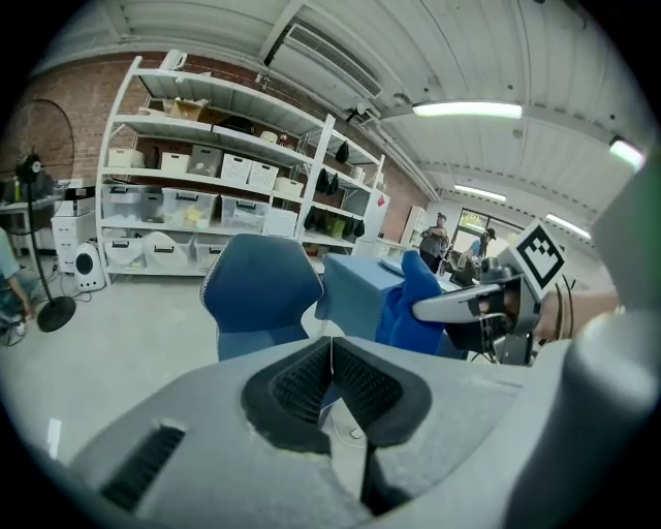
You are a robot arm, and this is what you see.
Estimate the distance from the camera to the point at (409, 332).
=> About 16.6cm
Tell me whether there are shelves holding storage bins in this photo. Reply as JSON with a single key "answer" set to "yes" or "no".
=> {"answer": "yes"}
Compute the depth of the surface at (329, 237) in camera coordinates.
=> About 234.9cm
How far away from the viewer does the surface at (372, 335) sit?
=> About 49.7cm
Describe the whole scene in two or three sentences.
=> A gripper with dark textured jaws is in the foreground of a bright indoor workspace, with a blue chair just beyond it and a second gripper device with a black-and-white square marker on the right, next to something bright blue. Tall white shelves filled with bins and boxes stand against a brick wall. People are visible in the background under a white ceiling with strip lights.
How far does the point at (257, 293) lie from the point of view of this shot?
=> About 56.1cm
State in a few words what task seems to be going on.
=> Handling a bright blue item with grippers
